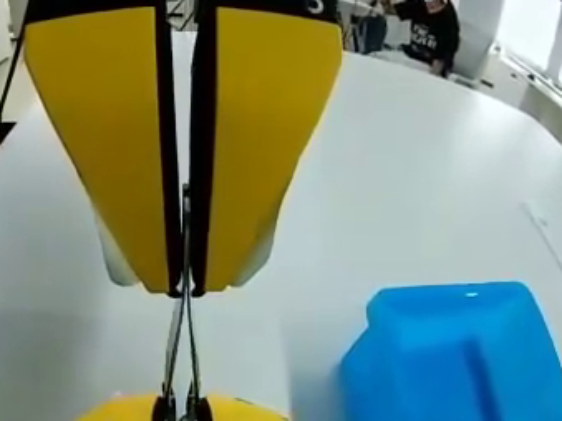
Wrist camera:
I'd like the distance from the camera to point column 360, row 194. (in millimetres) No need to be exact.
283 millimetres

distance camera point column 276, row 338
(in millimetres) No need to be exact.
170 millimetres

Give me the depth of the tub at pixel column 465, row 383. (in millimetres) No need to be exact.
171 millimetres

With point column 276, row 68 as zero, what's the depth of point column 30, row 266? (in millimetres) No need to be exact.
110 millimetres

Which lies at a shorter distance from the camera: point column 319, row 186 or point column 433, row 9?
point column 319, row 186

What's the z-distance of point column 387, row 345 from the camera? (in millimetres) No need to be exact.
124 millimetres

